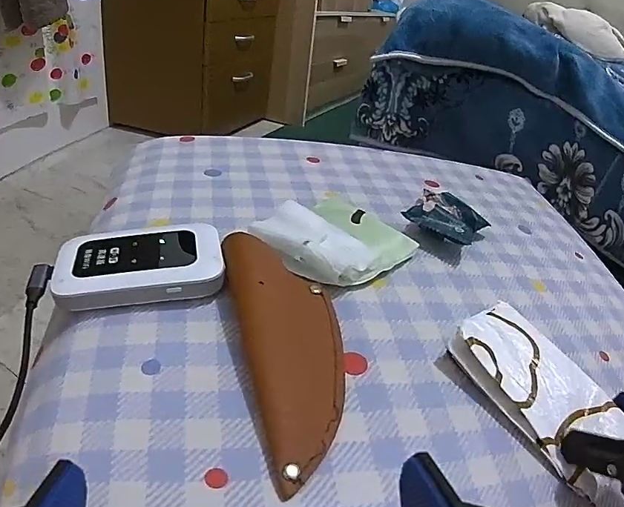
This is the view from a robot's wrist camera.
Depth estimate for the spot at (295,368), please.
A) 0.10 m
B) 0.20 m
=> B
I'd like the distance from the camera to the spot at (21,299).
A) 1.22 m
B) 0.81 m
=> B
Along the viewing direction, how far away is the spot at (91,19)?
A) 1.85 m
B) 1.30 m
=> B
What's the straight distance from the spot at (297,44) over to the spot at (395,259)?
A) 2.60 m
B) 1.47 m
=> B
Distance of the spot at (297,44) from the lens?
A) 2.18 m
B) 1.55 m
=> B
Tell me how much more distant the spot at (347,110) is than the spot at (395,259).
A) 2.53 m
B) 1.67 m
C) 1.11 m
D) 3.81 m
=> B
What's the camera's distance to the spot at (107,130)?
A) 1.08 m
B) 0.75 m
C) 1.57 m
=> C
